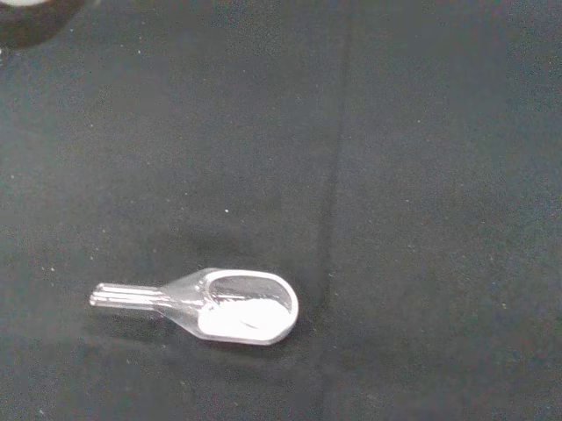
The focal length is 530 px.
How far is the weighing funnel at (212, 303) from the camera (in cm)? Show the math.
Actual size ≈ 10.6 cm
Opposite edges: (92, 291), (297, 312)
Size in pixels = √((297 − 92)² + (312 − 291)²) = 206 px
Distance from the camera = focal length × actual size / size in pixels = 530 × 10.6 / 206 = 27.3 cm
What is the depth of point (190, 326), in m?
0.267
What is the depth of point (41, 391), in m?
0.259
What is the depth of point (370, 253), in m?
0.305
